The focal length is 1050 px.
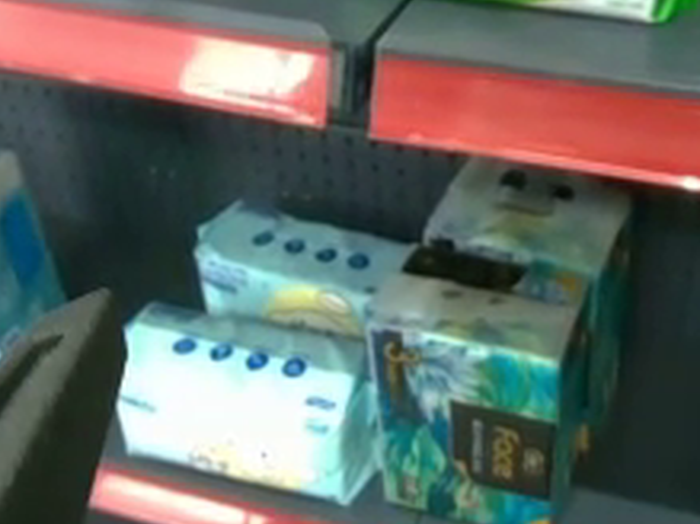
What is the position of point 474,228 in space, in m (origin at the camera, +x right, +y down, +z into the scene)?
(0.091, -0.022, 0.743)

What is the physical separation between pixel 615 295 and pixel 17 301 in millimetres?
476

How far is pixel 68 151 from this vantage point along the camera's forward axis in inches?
39.84

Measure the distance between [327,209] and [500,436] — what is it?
12.48 inches

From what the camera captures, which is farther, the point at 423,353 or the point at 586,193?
the point at 586,193

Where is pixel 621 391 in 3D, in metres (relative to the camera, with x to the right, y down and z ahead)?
(0.228, 0.108, 0.849)

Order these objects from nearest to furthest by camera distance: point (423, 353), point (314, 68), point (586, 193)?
point (314, 68), point (423, 353), point (586, 193)

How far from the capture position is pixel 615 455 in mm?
804

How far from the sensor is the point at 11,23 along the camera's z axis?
1.973 ft

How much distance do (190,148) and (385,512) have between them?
387 mm

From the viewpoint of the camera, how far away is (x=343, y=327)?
84.3cm

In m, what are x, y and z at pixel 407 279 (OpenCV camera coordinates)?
(0.041, 0.013, 0.700)

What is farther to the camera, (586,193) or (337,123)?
(586,193)

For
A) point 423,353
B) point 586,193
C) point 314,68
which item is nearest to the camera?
point 314,68

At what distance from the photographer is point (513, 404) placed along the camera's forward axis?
0.673 m

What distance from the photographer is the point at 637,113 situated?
48.6cm

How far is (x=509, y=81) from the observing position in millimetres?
506

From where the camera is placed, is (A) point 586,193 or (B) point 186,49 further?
(A) point 586,193

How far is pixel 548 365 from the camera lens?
64.4cm

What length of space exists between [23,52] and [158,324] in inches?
10.69

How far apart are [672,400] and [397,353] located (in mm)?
288

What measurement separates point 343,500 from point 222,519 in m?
0.094

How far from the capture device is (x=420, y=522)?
2.501 feet
